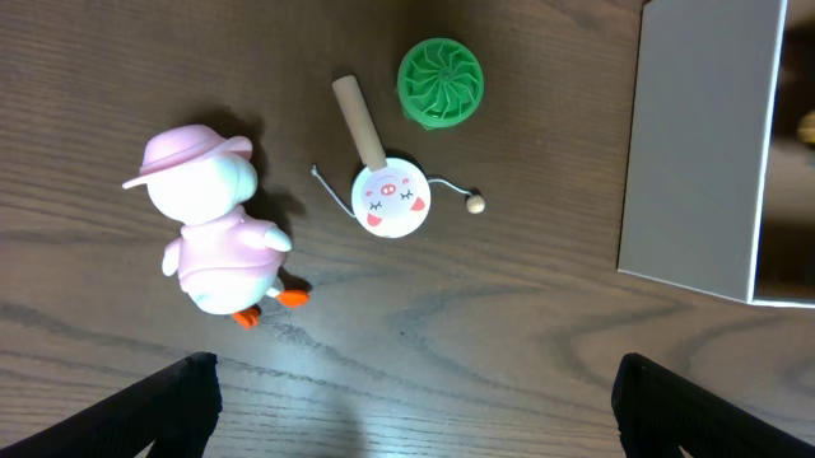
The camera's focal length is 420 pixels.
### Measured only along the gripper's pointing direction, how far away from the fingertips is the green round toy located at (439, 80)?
Approx. 0.182 m.

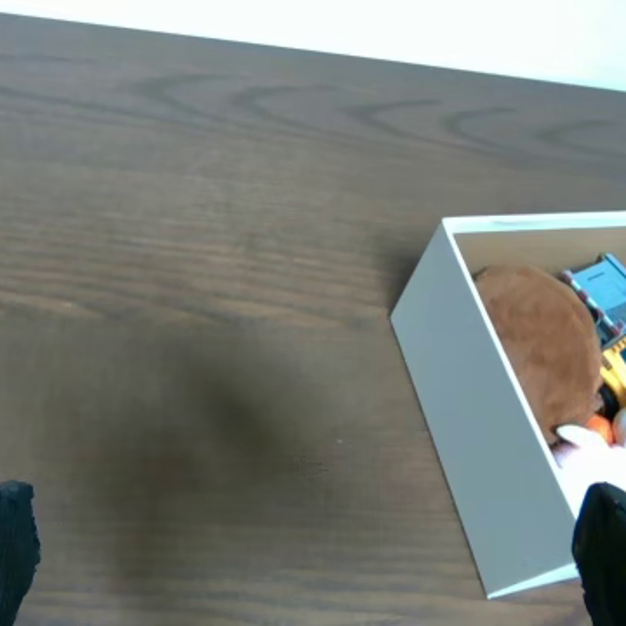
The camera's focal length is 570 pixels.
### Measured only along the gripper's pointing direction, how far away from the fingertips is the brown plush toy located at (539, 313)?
Approx. 0.217 m.

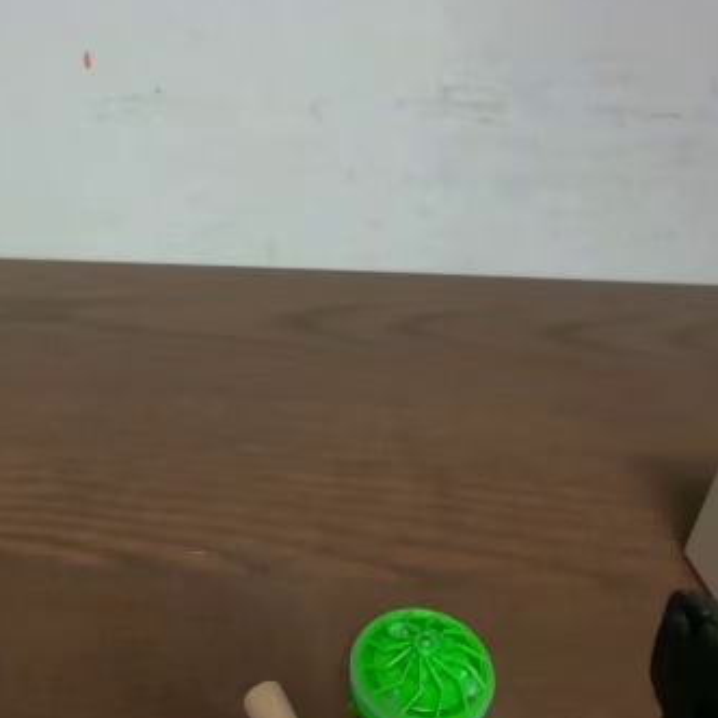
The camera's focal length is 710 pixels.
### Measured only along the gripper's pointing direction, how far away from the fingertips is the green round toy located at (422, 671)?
Approx. 0.103 m.

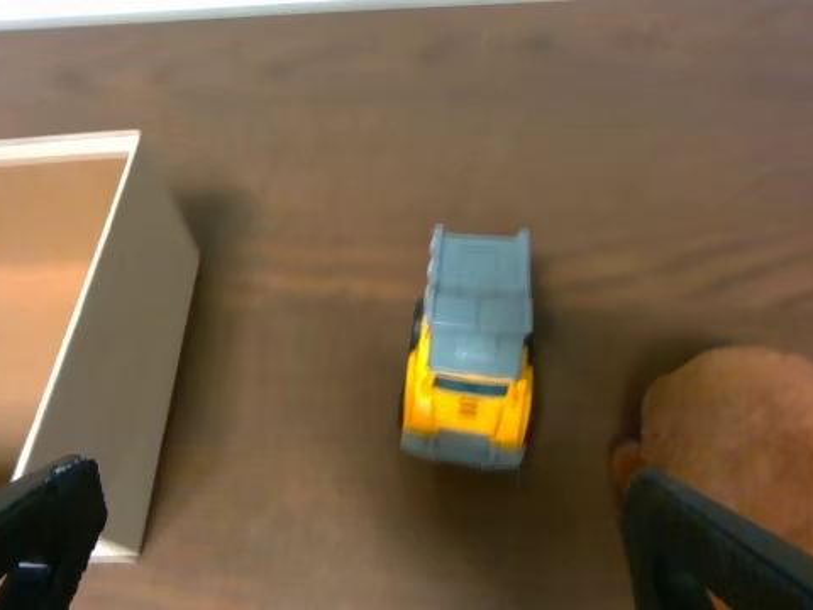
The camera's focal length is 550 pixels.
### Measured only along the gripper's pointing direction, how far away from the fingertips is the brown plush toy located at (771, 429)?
Approx. 0.085 m.

